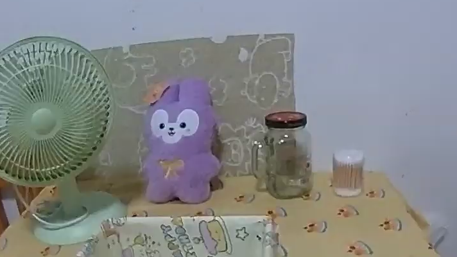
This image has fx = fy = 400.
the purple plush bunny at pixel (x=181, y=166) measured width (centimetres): 11.7
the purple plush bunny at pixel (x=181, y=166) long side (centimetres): 22.8
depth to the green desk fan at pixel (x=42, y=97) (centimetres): 45.8
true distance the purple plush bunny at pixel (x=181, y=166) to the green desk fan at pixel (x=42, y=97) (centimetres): 27.6
